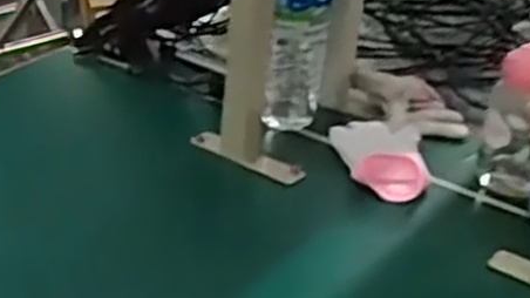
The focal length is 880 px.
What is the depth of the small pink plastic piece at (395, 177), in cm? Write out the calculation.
Edges: (351, 177), (430, 175)
True span ≈ 7.3 cm
Span in pixels = sqrt((430 - 351)^2 + (177 - 175)^2) = 79 px
Distance = focal length * true span / span in pixels = 880 * 7.3 / 79 = 81.3 cm
